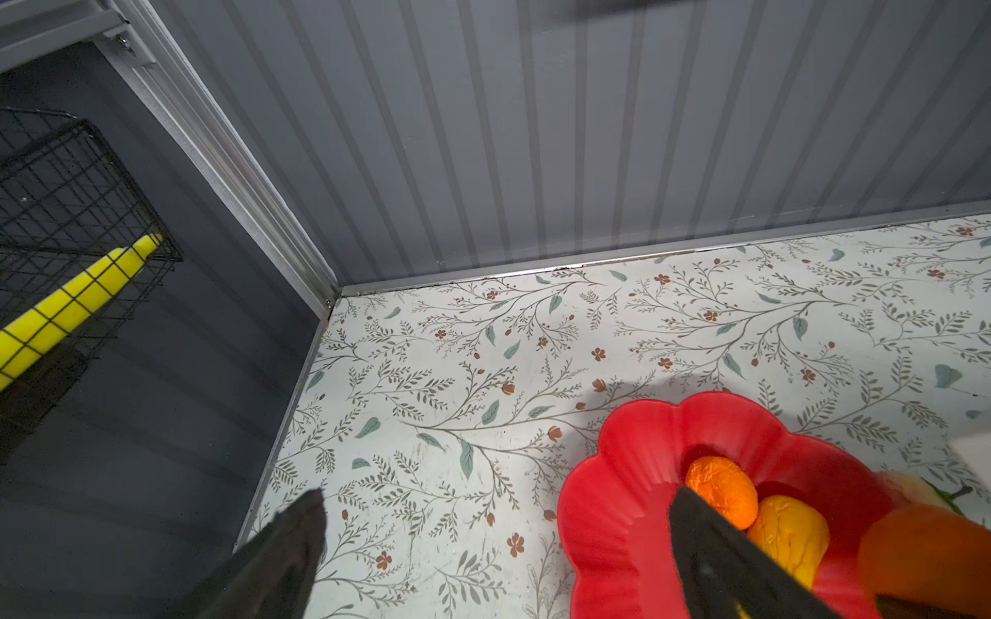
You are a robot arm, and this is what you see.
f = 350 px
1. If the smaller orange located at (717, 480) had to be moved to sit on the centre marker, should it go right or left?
Left
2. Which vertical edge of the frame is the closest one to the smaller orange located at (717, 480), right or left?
Right
